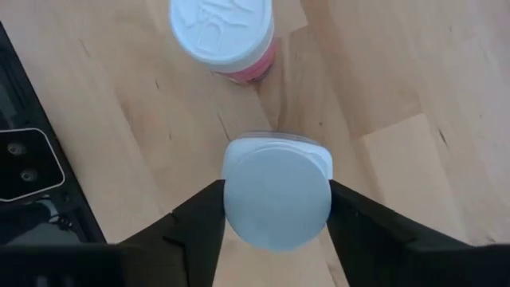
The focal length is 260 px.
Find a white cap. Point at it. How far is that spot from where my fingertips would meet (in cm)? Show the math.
Where the fingertips would meet: pixel (278, 190), depth: about 10.9 cm
White cap: pixel (221, 28), depth: about 9.3 cm
Forward = object depth - fingertip depth = 9.3 - 10.9 = -1.6 cm
Right of the fingertips: about -2.2 cm
Down from the fingertips: about -6.1 cm
Distance = sqrt(forward^2 + right^2 + down^2) = sqrt((-1.6)^2 + (-2.2)^2 + (-6.1)^2) = 6.7 cm
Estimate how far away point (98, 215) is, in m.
0.196
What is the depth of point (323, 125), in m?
0.170
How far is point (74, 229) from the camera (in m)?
0.198
